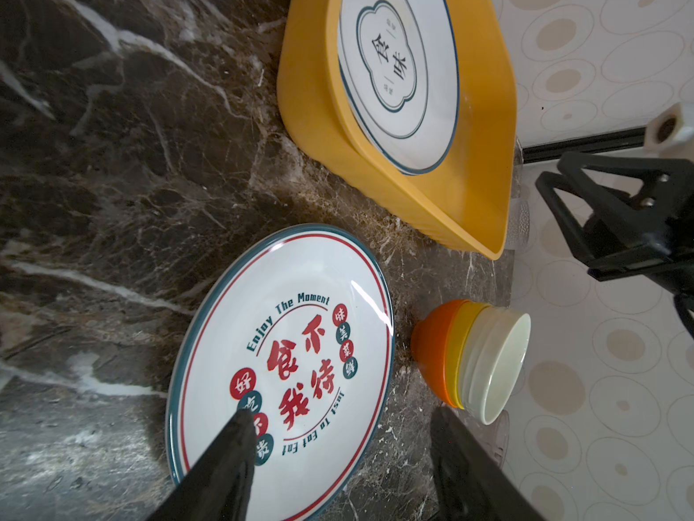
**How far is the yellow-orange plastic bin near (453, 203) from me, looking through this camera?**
16.9 inches

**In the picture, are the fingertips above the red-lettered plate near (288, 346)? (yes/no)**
no

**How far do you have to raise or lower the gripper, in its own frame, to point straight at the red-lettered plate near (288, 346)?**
2.4 inches down

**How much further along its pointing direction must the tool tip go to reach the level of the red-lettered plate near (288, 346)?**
3.9 inches

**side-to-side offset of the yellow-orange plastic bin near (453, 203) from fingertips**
6.6 inches to the right

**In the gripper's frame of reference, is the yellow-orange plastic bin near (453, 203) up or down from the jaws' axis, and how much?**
1.6 inches down

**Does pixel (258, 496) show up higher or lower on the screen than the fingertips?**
lower

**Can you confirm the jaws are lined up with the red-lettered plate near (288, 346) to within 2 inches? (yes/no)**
no

